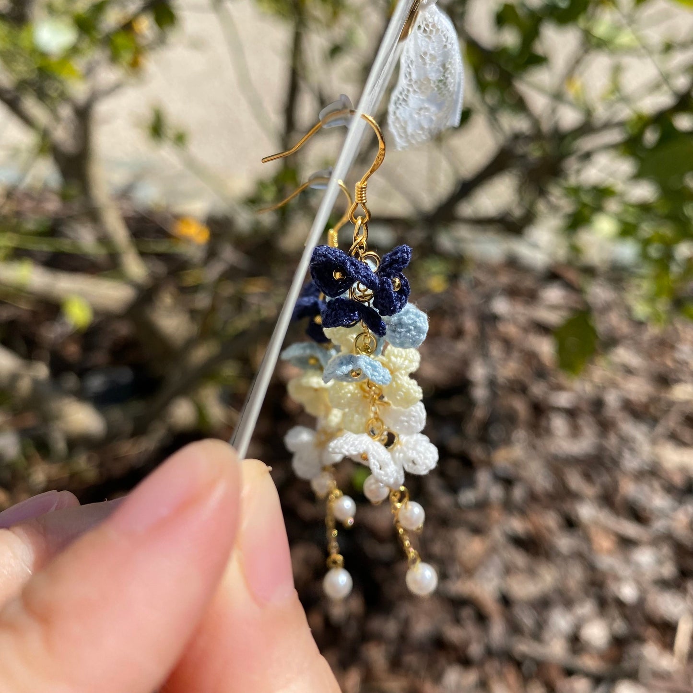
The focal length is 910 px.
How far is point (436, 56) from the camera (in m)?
0.123
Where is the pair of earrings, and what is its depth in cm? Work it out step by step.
Location: (359, 375)
Endpoints: (339, 101), (349, 590)
Apparent span = sqrt((349 - 339)**2 + (590 - 101)**2) = 489 px
True span ~ 6.3 cm
Distance = focal length * true span / apparent span = 910 * 6.3 / 489 = 11.7 cm
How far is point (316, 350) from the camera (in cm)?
12.7
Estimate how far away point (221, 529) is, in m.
0.108
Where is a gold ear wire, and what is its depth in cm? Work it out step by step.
Location: (366, 176)
Endpoints: (316, 123), (370, 217)
Apparent span = sqrt((370 - 316)**2 + (217 - 123)**2) = 108 px
True span ~ 1.3 cm
Distance = focal length * true span / apparent span = 910 * 1.3 / 108 = 11.0 cm
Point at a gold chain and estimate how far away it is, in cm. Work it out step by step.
Location: (333, 527)
Endpoints: (333, 476), (334, 567)
Apparent span = sqrt((334 - 333)**2 + (567 - 476)**2) = 91 px
True span ~ 1.3 cm
Distance = focal length * true span / apparent span = 910 * 1.3 / 91 = 13.0 cm
